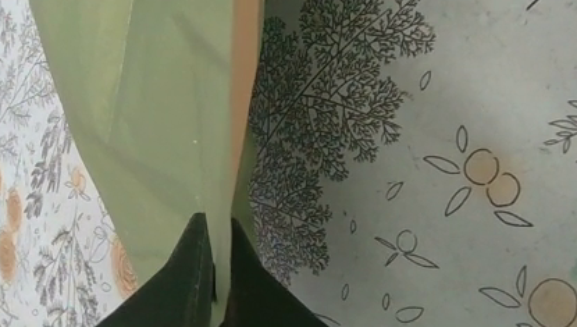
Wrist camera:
**Tell me the distance from the camera to pixel <412, 259>. In m, please.**
0.175

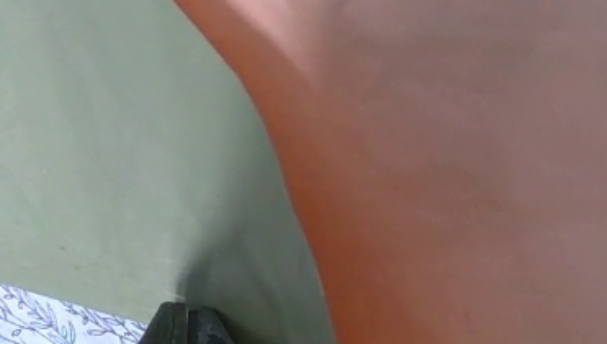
**Tell me the distance from the camera to pixel <238, 236>. In m, please.**
0.128

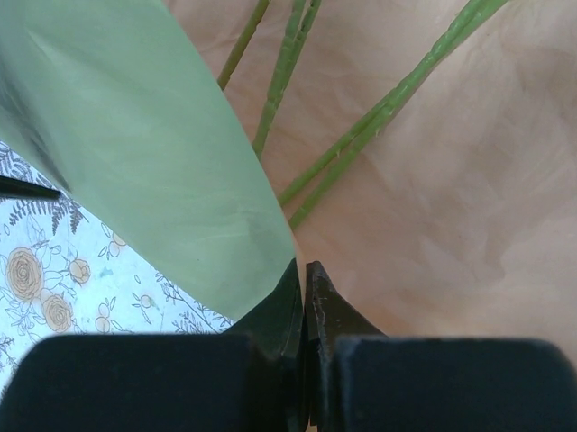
**Tell me the distance from the camera to pixel <396, 211>. In m, please.**
0.175

